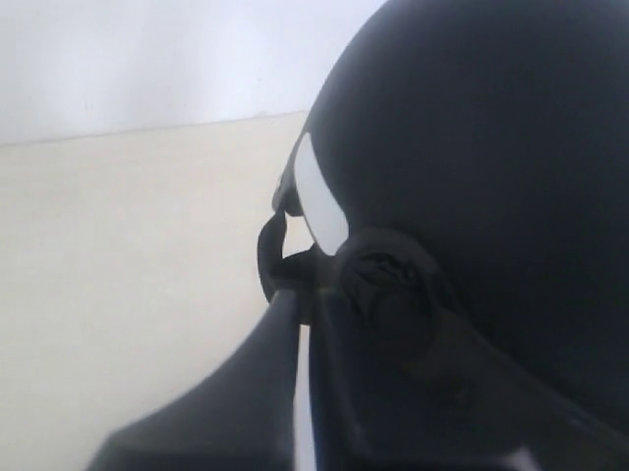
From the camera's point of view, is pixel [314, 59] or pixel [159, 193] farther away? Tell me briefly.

I think pixel [314, 59].

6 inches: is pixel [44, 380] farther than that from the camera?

yes

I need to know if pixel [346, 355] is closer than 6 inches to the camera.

yes

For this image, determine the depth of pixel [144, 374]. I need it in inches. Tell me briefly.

The depth is 16.6 inches.

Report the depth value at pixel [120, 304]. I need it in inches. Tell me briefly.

Looks like 18.2 inches.

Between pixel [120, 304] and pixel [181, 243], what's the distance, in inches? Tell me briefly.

Close to 3.7 inches.

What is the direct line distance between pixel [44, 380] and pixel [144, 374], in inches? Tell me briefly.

Somewhere around 3.0 inches.

